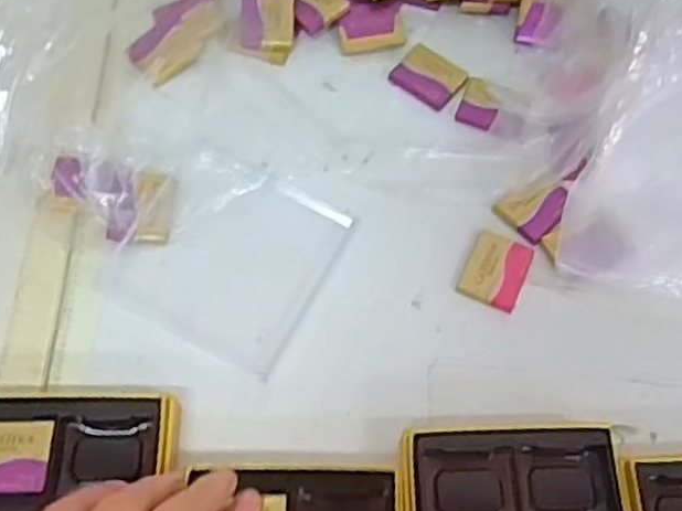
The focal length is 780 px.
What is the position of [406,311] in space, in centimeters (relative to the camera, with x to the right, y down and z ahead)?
(3.5, 3.0, 41.4)

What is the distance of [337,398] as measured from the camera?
394mm

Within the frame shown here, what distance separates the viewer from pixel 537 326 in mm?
410

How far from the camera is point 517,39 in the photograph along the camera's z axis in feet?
1.593

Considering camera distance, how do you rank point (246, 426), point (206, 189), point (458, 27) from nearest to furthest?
point (246, 426)
point (206, 189)
point (458, 27)

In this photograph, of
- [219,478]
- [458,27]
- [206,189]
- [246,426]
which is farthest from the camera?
[458,27]

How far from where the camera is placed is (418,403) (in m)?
0.394

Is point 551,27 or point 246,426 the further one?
point 551,27

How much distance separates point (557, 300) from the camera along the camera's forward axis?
414 millimetres

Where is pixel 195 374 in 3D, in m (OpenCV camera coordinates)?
(-0.073, 0.060, 0.398)

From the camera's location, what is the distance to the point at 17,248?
16.51 inches

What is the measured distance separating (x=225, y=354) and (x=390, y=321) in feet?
0.284

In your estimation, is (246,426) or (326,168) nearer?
(246,426)

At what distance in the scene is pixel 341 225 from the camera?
0.429 metres

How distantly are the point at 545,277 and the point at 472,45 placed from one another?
0.523 ft

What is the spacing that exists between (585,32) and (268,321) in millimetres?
246

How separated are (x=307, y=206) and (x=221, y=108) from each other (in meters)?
0.086

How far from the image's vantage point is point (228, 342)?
0.403 m

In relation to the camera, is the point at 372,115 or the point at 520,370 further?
the point at 372,115

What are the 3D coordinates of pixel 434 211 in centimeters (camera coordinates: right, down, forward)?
(5.2, -2.5, 43.3)

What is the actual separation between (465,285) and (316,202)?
94mm

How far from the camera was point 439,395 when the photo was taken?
0.395 meters

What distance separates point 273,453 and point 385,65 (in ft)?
0.793
